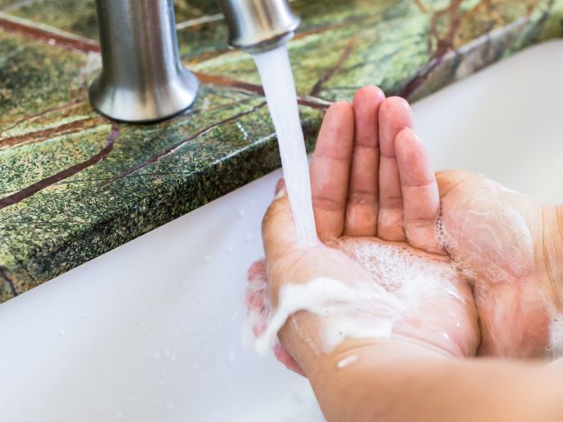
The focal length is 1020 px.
From where the picture was taken, the faucet base is about 50.4 cm away.
Measured point to point, the faucet base at (144,100) and the spot at (27,251) are 10.9 cm apart.
Taking depth into account, the spot at (550,3) and the spot at (471,3) are 4.7 cm apart.
The front-to-back separation from the spot at (432,265) back to the spot at (471,3) is 11.7 cm.
